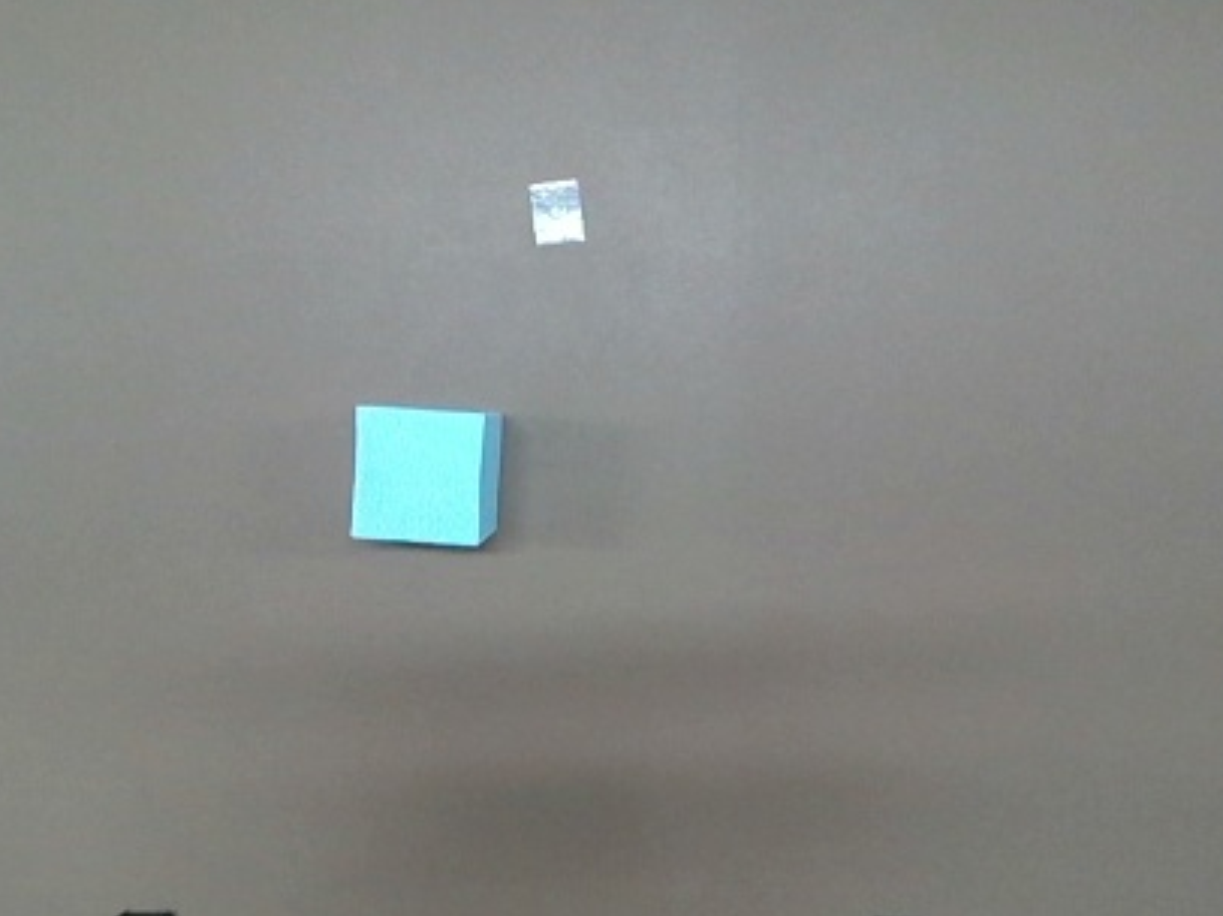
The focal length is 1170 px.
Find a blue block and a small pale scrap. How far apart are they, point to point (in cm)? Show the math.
Blue block: pixel (426, 480), depth ≈ 53.1 cm
Small pale scrap: pixel (558, 212), depth ≈ 57.5 cm
Difference in the image plane ≈ 14.5 cm
Depth difference = 57.5 − 53.1 = 4.4 cm
Distance = √(difference in the image plane² + depth difference²) = √(14.5² + 4.4²) = 15.2 cm
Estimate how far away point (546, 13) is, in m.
0.566
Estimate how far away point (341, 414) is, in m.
0.589
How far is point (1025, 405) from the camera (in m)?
0.578
